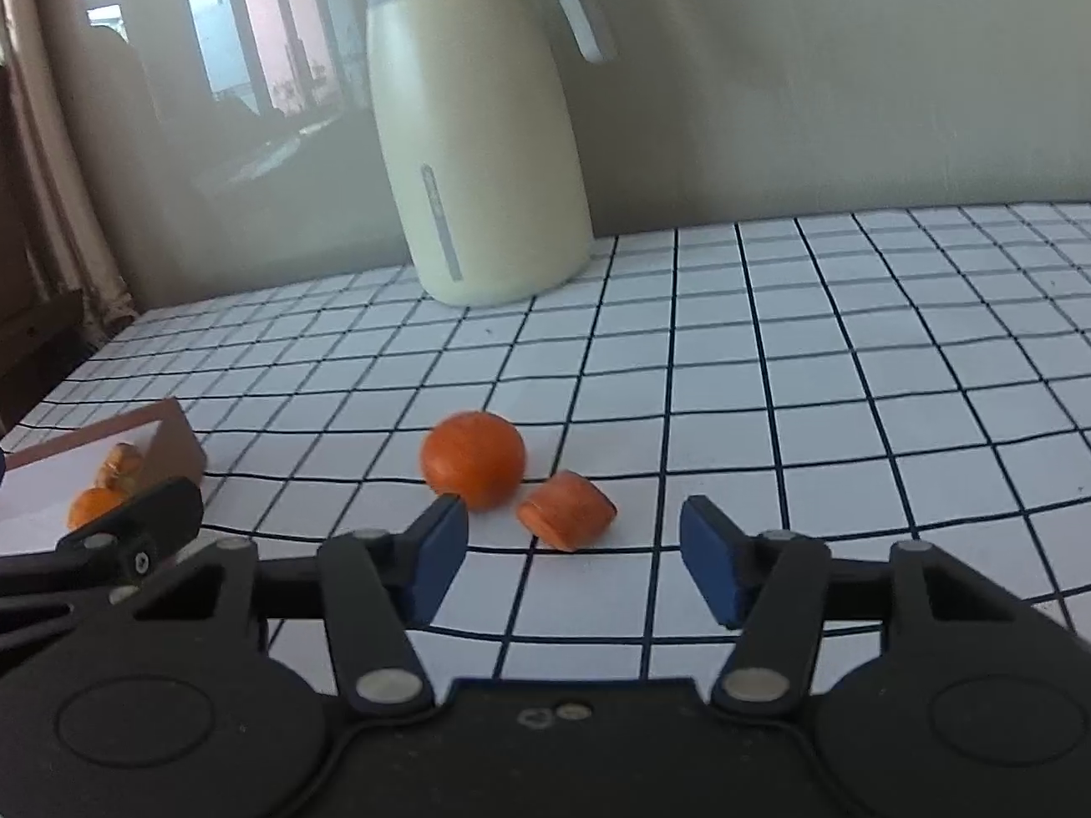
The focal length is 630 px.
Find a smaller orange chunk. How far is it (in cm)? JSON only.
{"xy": [567, 510], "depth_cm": 21.1}
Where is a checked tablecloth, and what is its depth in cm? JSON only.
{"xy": [966, 379], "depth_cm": 25.3}
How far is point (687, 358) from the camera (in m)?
0.320
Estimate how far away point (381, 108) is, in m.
0.374
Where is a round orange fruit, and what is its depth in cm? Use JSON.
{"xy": [474, 471], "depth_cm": 23.4}
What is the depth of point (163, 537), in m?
0.128
